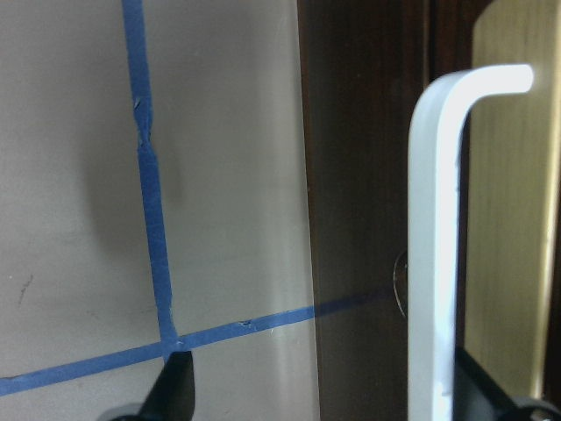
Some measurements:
1. In this picture, how far from the camera is the surface at 274,188?
A) 18 centimetres
B) 26 centimetres
B
2. Is the separation between the surface at 514,345 and the camera under 6 centimetres?
A) No
B) Yes
A
3. How far away from the viewer does the surface at 543,40 sit?
A) 36 centimetres
B) 6 centimetres
C) 19 centimetres
D) 10 centimetres
D
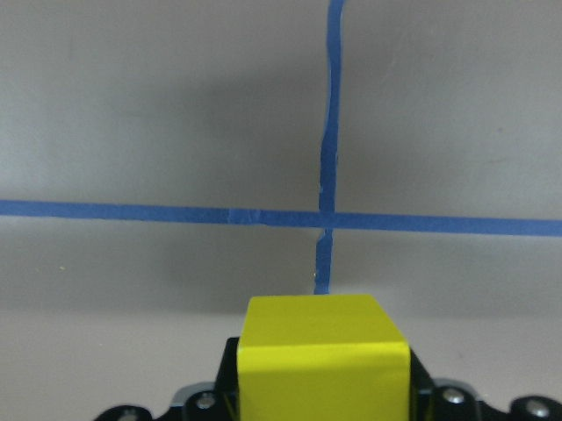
4. In this picture, how far from the camera is the surface at 21,183?
A) 25 centimetres
B) 45 centimetres
A
5. Is the separation between the surface at 421,61 and the camera under 60 centimetres?
A) No
B) Yes
B
6. How far away from the viewer does the surface at 60,189 sit?
A) 17 centimetres
B) 25 centimetres
B
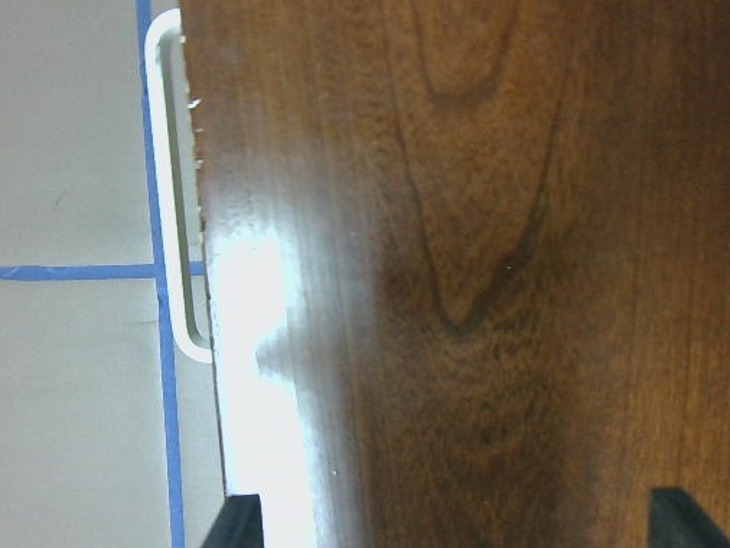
7. In this picture, how far from the camera is the surface at 486,367?
A) 27 centimetres
B) 14 centimetres
A
8. Is the separation between the surface at 436,168 and the camera under 58 centimetres?
A) Yes
B) No
A
9. How far away from the viewer does the surface at 110,270 sit?
A) 117 centimetres
B) 76 centimetres
C) 49 centimetres
C
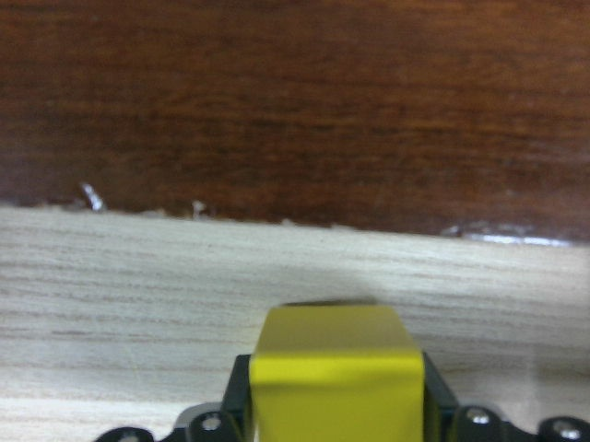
10. In this picture, how far from the camera is the surface at 176,306?
A) 30 centimetres
B) 53 centimetres
C) 94 centimetres
D) 17 centimetres
D
11. Is the separation between the surface at 51,52 and the camera under 4.3 centimetres?
A) Yes
B) No
B
12. How far away from the viewer does the surface at 526,301 sit?
A) 18 centimetres
B) 13 centimetres
C) 9 centimetres
D) 7 centimetres
A
